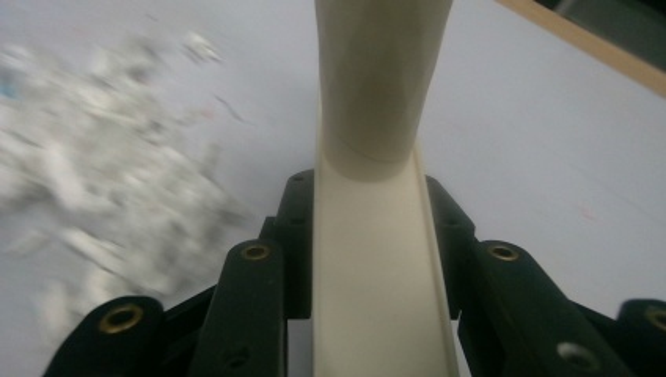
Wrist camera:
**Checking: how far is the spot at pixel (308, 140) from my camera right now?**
19.8 cm, roughly.

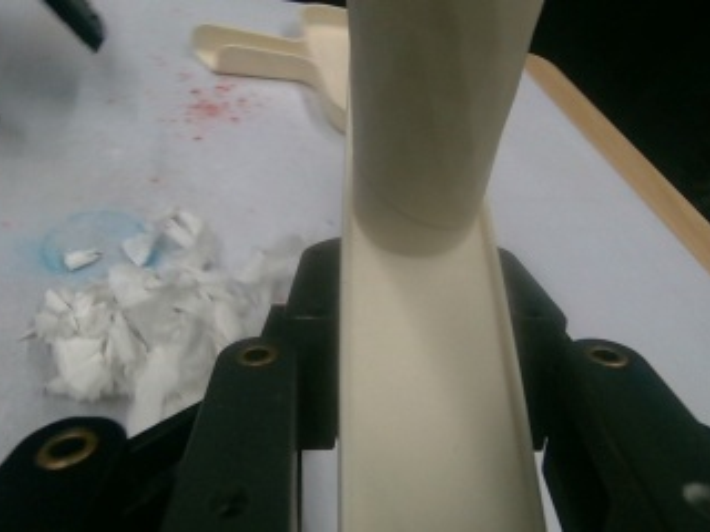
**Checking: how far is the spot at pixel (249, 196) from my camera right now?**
27.3 cm, roughly.

